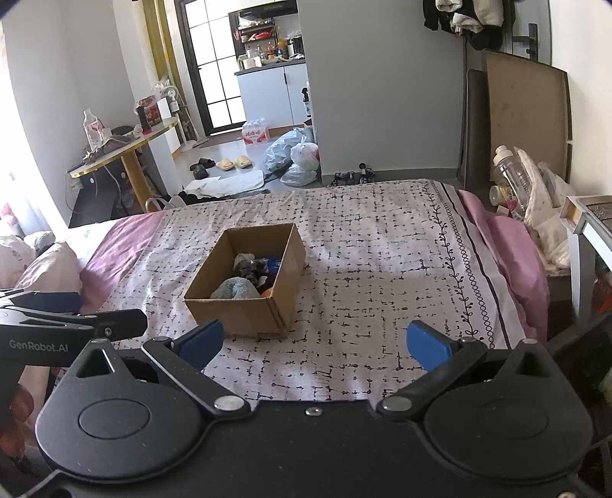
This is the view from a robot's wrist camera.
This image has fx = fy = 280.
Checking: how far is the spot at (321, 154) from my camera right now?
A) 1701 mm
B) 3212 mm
A)
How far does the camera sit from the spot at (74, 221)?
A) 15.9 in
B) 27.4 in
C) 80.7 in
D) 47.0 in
D)
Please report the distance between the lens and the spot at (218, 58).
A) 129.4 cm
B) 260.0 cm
B)
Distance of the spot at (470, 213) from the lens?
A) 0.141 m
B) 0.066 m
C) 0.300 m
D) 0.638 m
D)
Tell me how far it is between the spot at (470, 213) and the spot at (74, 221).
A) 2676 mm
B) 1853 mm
B)
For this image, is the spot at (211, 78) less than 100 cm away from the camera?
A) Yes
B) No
B)
